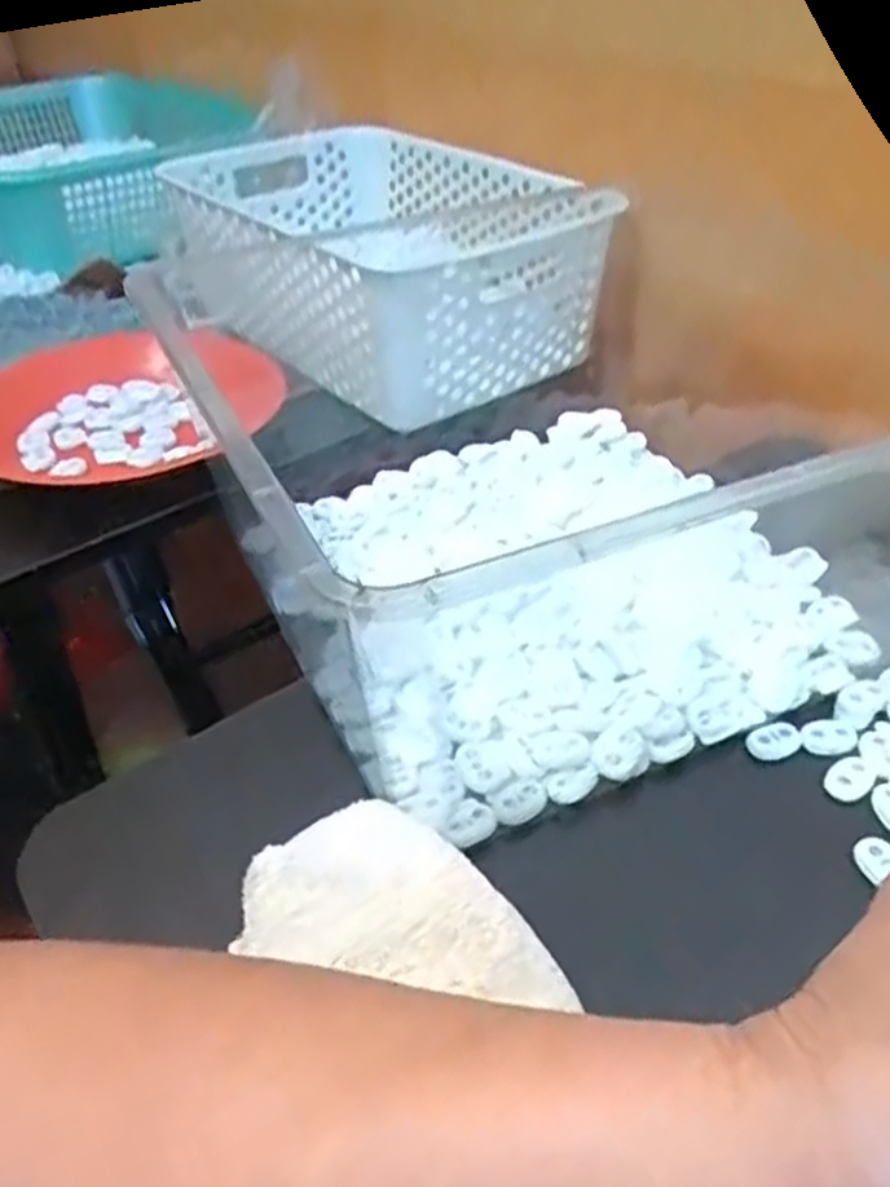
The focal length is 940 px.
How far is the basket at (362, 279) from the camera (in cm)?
70.7
